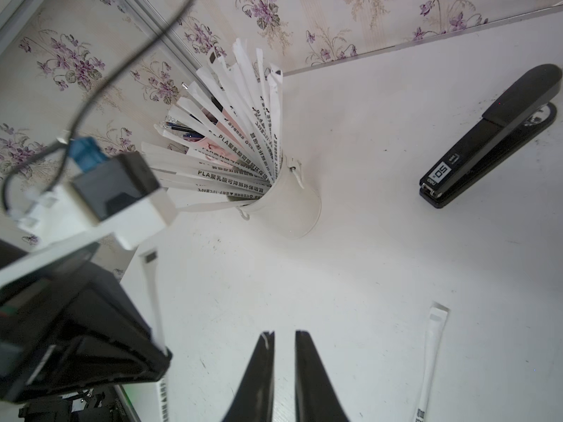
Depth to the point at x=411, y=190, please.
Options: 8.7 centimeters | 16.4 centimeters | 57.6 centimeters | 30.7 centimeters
30.7 centimeters
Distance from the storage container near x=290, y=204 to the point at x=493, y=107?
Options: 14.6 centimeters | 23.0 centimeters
23.0 centimeters
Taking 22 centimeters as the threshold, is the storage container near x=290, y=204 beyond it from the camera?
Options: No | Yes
Yes
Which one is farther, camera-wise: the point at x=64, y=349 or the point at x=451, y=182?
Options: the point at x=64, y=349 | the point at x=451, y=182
the point at x=451, y=182
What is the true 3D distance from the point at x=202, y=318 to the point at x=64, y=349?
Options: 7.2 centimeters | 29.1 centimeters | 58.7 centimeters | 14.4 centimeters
29.1 centimeters
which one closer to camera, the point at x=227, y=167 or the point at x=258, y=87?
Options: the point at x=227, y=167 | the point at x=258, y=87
the point at x=258, y=87
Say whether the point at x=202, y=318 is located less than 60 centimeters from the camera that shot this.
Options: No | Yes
Yes
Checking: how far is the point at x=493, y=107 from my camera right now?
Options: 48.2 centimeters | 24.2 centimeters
24.2 centimeters
